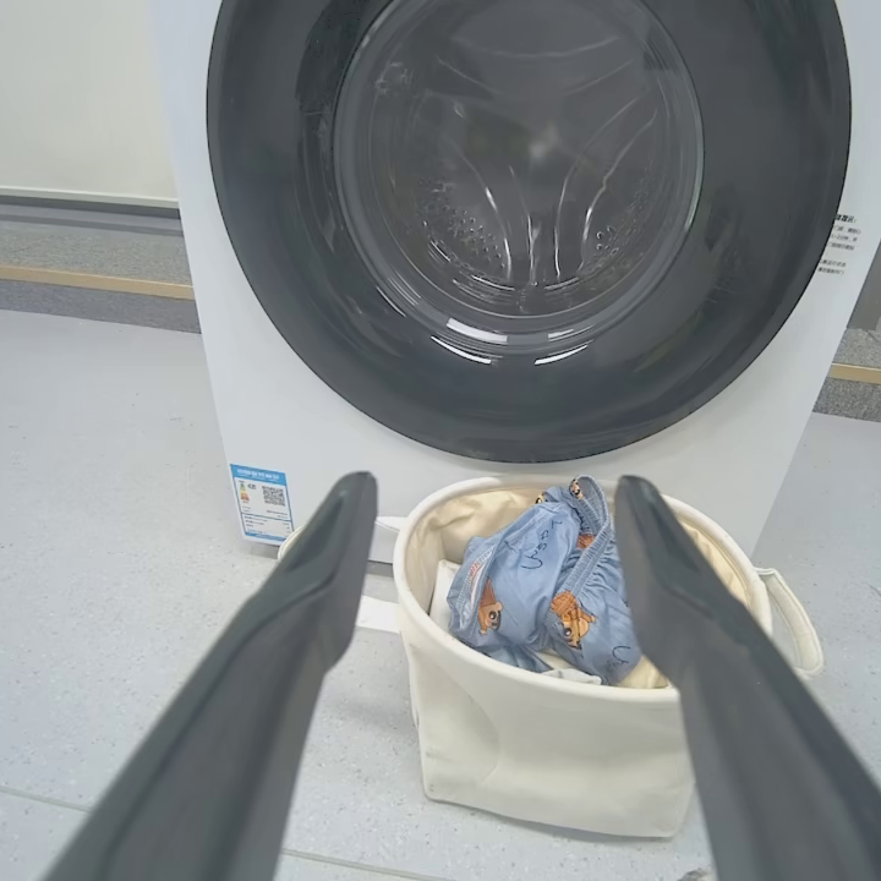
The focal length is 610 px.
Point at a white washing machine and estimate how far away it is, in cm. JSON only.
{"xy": [249, 368], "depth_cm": 62.6}
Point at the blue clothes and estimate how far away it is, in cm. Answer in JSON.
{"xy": [535, 587], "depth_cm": 50.2}
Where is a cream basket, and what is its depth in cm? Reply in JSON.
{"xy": [541, 759], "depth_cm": 47.9}
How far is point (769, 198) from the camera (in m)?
0.446
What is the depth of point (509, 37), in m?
0.449
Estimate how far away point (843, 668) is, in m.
0.714
